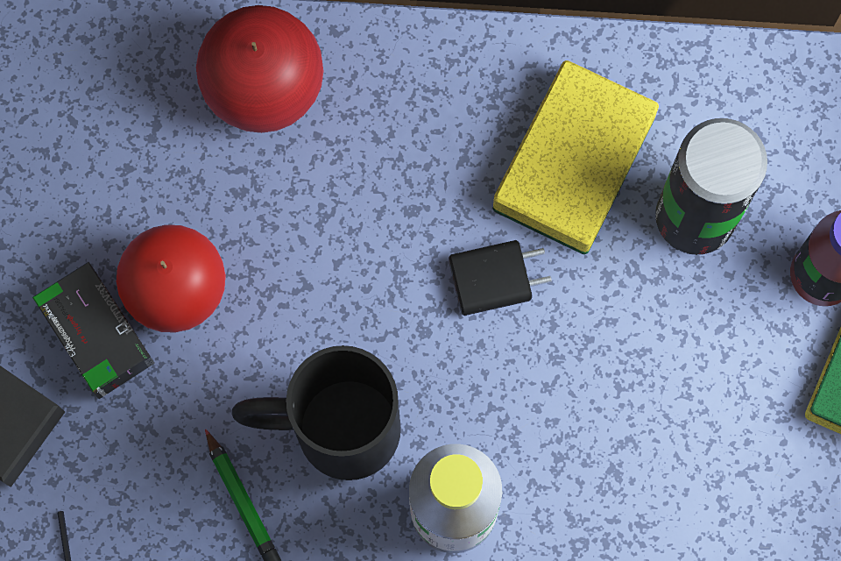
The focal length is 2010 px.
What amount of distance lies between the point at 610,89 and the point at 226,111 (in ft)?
0.820

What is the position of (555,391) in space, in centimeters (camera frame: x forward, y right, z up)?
(129.9, 8.7, -7.2)

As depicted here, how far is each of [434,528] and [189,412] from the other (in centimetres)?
20.5

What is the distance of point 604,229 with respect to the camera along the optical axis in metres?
1.324

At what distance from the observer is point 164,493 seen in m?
1.285

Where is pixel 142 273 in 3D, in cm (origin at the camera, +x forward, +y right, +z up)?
(125.5, -17.3, 0.4)

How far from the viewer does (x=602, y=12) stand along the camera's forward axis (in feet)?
6.634

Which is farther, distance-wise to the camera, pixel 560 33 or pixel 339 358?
pixel 560 33

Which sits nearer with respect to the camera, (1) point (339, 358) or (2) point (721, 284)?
(1) point (339, 358)

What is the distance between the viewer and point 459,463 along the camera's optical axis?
3.767 ft

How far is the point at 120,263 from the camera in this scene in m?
1.272

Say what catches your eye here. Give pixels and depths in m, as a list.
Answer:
- box [93, 330]: 1.284 m
- plug [492, 277]: 1.302 m

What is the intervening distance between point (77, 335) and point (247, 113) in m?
0.178

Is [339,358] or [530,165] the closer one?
[339,358]

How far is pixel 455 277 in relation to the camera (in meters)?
1.303

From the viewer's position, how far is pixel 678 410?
129.6 cm

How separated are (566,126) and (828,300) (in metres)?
0.202

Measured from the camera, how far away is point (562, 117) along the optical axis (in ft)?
4.299
